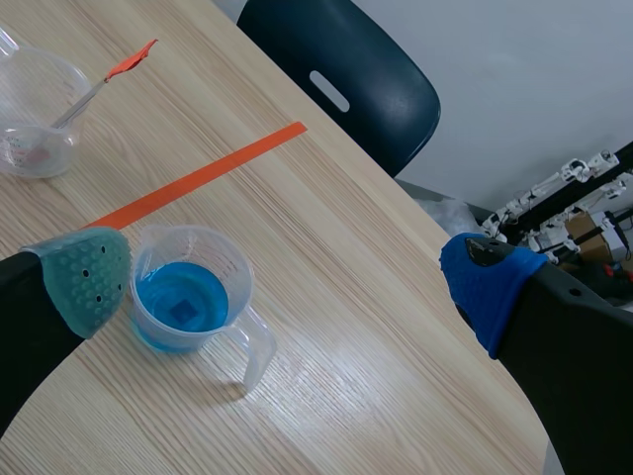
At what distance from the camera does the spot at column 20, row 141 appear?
31.0 centimetres.
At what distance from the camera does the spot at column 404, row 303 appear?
51.0 centimetres.
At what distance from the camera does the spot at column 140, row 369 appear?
33.1 centimetres.
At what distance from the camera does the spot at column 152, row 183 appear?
42.5 centimetres.
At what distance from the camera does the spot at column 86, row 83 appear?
34.5 centimetres.
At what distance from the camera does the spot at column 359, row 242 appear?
52.7 centimetres.
